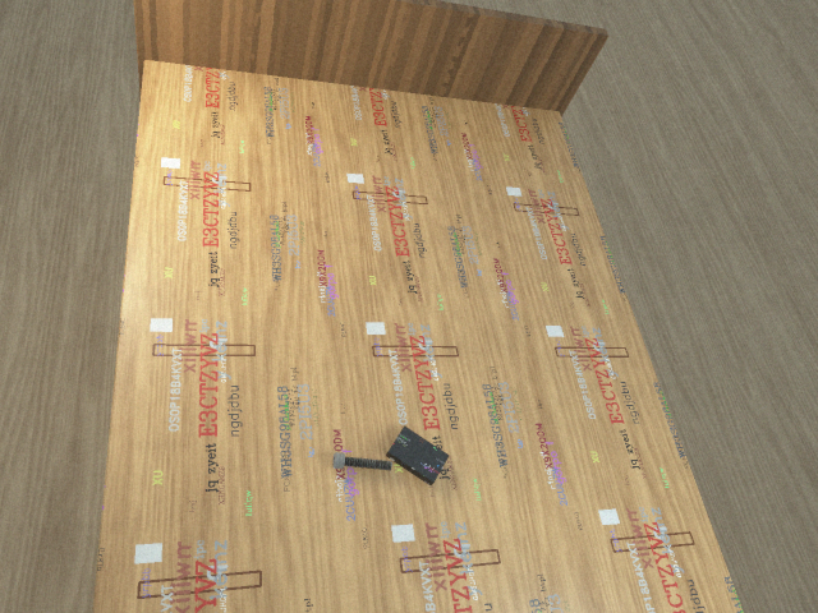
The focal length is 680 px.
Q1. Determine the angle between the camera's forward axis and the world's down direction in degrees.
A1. 37

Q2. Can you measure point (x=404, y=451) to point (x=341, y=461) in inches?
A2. 3.1

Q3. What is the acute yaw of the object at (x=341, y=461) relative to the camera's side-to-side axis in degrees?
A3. 0

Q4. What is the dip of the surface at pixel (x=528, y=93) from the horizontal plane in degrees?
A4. 90

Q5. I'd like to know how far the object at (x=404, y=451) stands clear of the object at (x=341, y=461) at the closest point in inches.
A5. 0.2

